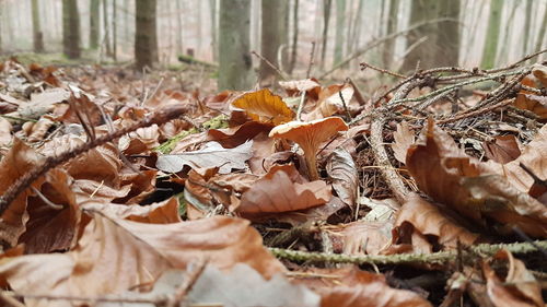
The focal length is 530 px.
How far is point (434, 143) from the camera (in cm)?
28.6
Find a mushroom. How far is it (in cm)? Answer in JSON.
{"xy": [310, 138], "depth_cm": 34.0}
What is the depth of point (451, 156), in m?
0.280
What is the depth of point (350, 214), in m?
0.337
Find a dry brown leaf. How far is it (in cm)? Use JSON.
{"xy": [283, 192], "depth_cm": 29.9}
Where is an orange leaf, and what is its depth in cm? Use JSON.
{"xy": [265, 107], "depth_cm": 42.7}
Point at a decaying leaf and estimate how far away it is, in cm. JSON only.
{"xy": [208, 158], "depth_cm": 37.7}
